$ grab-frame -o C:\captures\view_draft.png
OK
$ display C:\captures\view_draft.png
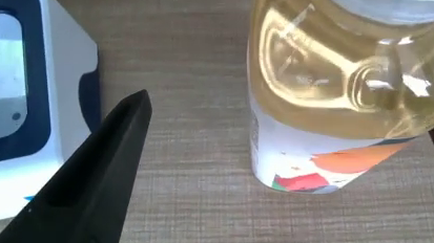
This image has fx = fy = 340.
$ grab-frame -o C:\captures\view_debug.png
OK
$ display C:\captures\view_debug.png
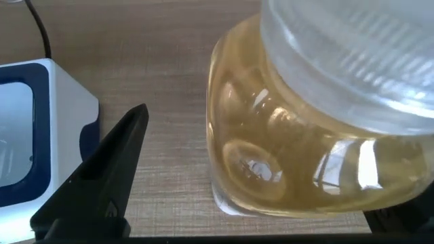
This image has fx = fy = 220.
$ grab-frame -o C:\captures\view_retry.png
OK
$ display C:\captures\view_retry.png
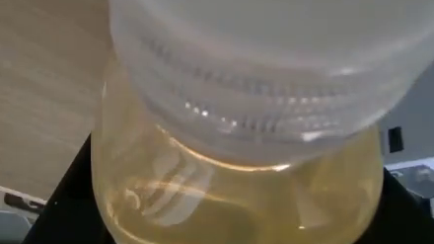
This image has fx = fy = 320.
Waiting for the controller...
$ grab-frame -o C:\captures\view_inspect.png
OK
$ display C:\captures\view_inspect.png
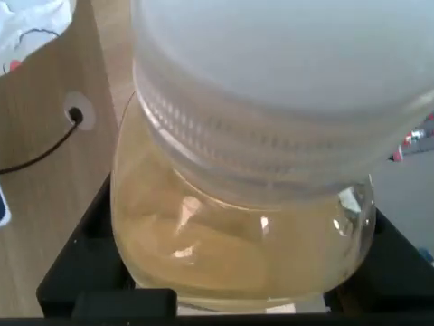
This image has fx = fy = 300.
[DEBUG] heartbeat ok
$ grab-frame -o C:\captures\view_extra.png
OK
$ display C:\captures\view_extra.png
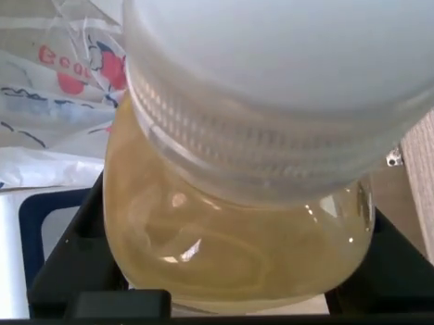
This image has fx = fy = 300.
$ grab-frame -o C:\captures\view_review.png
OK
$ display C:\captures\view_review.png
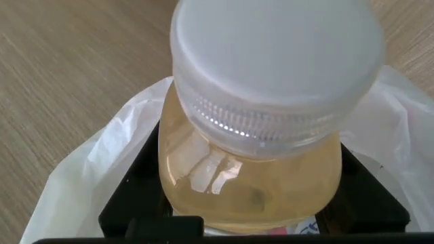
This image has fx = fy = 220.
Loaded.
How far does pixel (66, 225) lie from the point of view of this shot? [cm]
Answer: It's roughly 16.1 cm from the lens.
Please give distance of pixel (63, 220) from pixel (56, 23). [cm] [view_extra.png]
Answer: 20.4 cm
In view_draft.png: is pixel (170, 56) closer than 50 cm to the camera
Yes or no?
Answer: yes
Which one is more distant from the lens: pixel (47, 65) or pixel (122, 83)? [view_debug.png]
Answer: Pixel (122, 83), it's more distant.
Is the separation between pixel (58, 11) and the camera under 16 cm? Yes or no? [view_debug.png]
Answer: no
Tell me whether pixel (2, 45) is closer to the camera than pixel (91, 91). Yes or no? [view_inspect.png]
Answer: yes
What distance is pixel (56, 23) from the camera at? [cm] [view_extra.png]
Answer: About 28.0 cm.
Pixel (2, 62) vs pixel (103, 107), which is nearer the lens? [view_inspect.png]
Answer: Pixel (2, 62), it seems.
